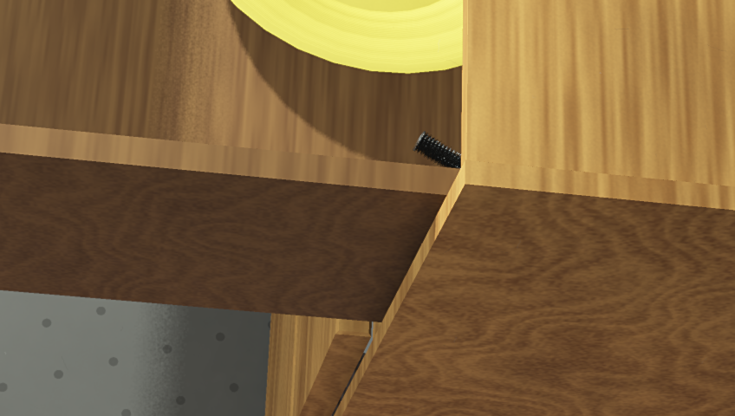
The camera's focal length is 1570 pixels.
less depth (the surface at (x=12, y=226) vs the surface at (x=29, y=302)): the surface at (x=12, y=226)
camera proximity the surface at (x=431, y=185) vs the surface at (x=276, y=325): the surface at (x=431, y=185)
range to the surface at (x=562, y=328): 47.2 cm
viewer distance to the surface at (x=282, y=347): 70.4 cm
depth of the surface at (x=285, y=325): 70.1 cm
spatial distance the surface at (x=12, y=226) to the surface at (x=285, y=325): 27.0 cm
